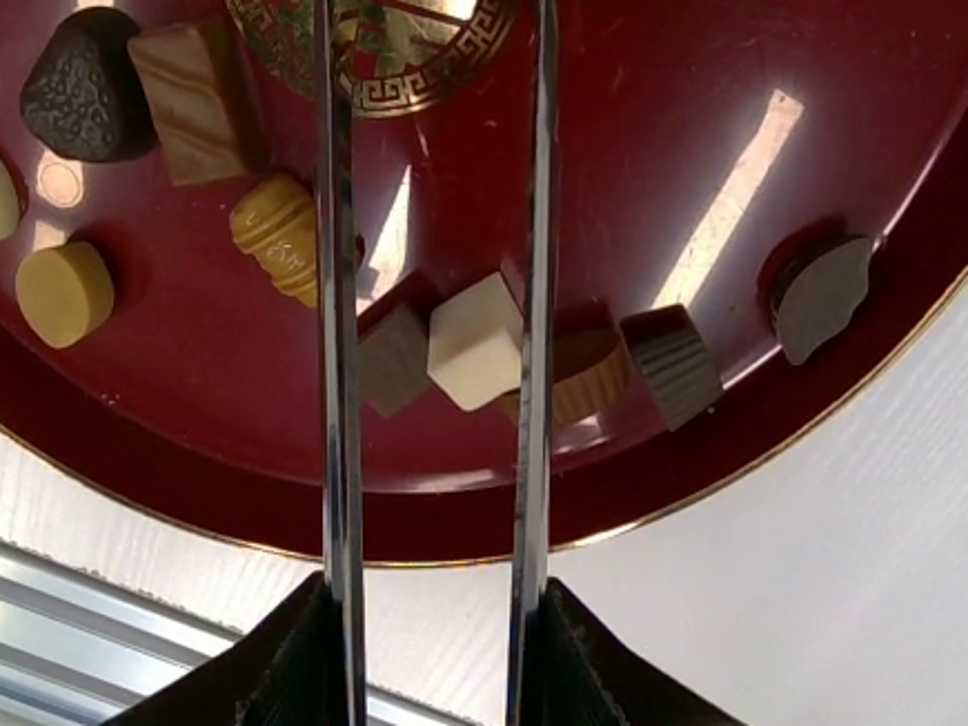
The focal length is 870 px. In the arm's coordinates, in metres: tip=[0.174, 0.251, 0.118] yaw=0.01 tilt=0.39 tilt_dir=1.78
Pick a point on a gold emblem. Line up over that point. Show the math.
Gold emblem: pixel (430, 14)
Going straight down, the gripper lands at: (473, 372)
Error right in the image ≈ -0.010 m
Error up in the image ≈ 0.088 m
Image right, in the arm's axes = (cos(yaw), sin(yaw)) = (cos(0.01), sin(0.01)) = (1.000, 0.010)
Image up, in the arm's axes = (-sin(yaw), cos(yaw)) = (-0.010, 1.000)
Move = error right × image right + error up × image up = -0.010 × (1.000, 0.010) + 0.088 × (-0.010, 1.000) = (-0.011, 0.088) m
New position = tip + move = (0.174, 0.251) + (-0.011, 0.088) = (0.163, 0.339) m
Distance to move = √((-0.011)² + 0.088²) = 0.089 m
Lined up to begin with (within 0.02 m)? 0.089 ≥ 0.02, so no
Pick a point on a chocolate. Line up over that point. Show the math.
Chocolate: pixel (83, 99)
Going straight down, the gripper lands at: (473, 372)
Error right in the image ≈ -0.087 m
Error up in the image ≈ 0.071 m
Image right, in the arm's axes = (cos(yaw), sin(yaw)) = (cos(0.01), sin(0.01)) = (1.000, 0.010)
Image up, in the arm's axes = (-sin(yaw), cos(yaw)) = (-0.010, 1.000)
Move = error right × image right + error up × image up = -0.087 × (1.000, 0.010) + 0.071 × (-0.010, 1.000) = (-0.088, 0.070) m
New position = tip + move = (0.174, 0.251) + (-0.088, 0.070) = (0.086, 0.321) m
Distance to move = √((-0.088)² + 0.070²) = 0.112 m
Lined up to begin with (within 0.02 m)? 0.112 ≥ 0.02, so no
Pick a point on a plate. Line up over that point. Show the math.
Plate: pixel (762, 103)
Going straight down, the gripper lands at: (473, 372)
Error right in the image ≈ 0.067 m
Error up in the image ≈ 0.070 m
Image right, in the arm's axes = (cos(yaw), sin(yaw)) = (cos(0.01), sin(0.01)) = (1.000, 0.010)
Image up, in the arm's axes = (-sin(yaw), cos(yaw)) = (-0.010, 1.000)
Move = error right × image right + error up × image up = 0.067 × (1.000, 0.010) + 0.070 × (-0.010, 1.000) = (0.066, 0.071) m
New position = tip + move = (0.174, 0.251) + (0.066, 0.071) = (0.240, 0.322) m
Distance to move = √(0.066² + 0.071²) = 0.097 m
Lined up to begin with (within 0.02 m)? 0.097 ≥ 0.02, so no
